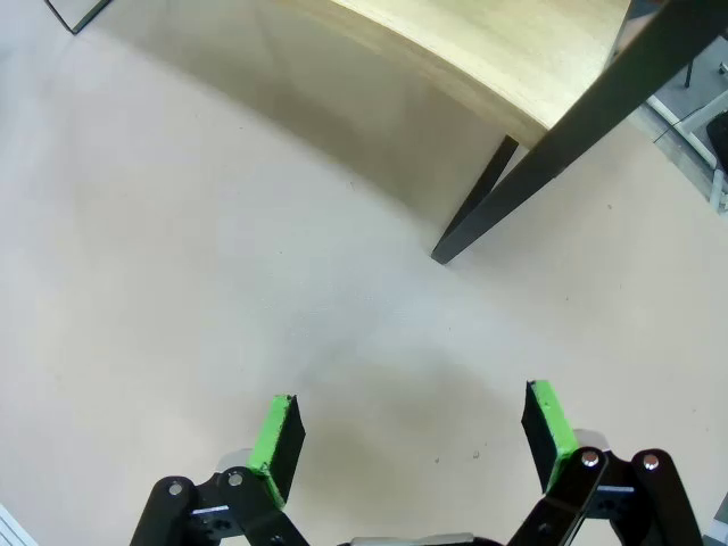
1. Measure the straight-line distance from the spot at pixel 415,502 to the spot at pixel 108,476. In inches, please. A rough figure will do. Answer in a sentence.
It comes to 8 inches.
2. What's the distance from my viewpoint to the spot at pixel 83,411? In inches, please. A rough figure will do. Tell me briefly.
Close to 9 inches.
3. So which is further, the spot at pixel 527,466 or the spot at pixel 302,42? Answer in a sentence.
The spot at pixel 302,42 is further.
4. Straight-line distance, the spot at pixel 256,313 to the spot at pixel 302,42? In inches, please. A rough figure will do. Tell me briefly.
Around 7 inches.
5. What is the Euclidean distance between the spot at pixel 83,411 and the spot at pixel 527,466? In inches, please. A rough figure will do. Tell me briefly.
Estimated: 11 inches.
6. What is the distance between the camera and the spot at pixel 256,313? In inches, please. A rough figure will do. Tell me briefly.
9 inches.
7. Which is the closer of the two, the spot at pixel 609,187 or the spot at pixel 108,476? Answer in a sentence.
The closer one is the spot at pixel 108,476.
